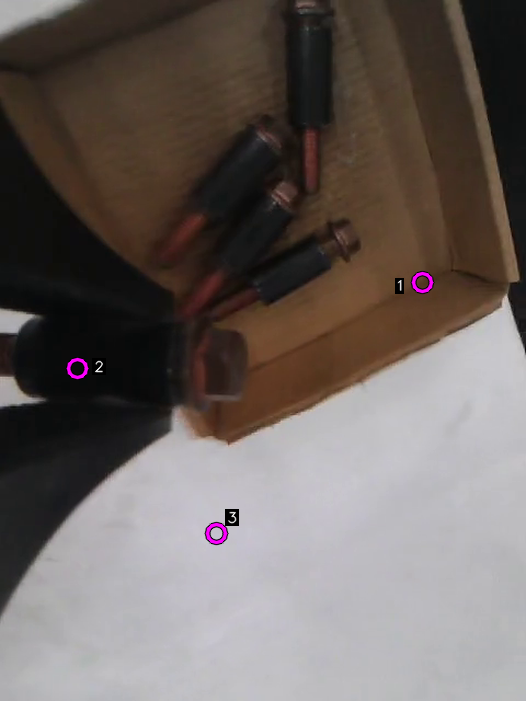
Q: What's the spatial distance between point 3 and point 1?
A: About 17.9 cm
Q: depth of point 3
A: About 30.8 cm
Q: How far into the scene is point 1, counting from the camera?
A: About 27.2 cm
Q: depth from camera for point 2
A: About 10.6 cm
